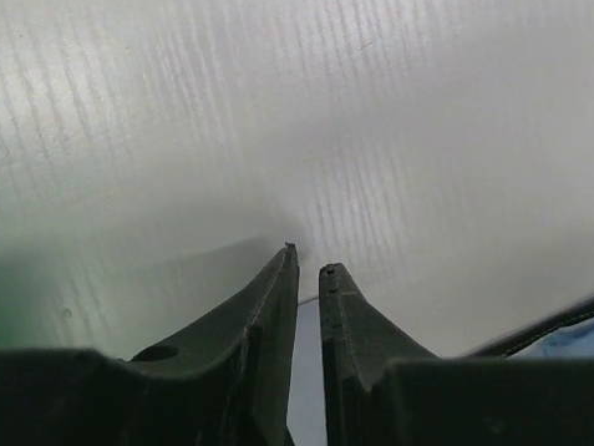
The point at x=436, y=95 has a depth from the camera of 16.1 centimetres.
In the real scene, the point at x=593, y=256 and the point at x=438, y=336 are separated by 7.3 centimetres, point to point.
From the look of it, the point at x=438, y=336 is 18.6 centimetres from the camera.
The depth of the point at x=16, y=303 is 15.1 centimetres.
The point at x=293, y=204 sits 16.1 centimetres from the camera.
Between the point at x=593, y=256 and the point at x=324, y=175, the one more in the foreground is the point at x=324, y=175.
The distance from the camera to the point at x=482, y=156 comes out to 17.0 centimetres.
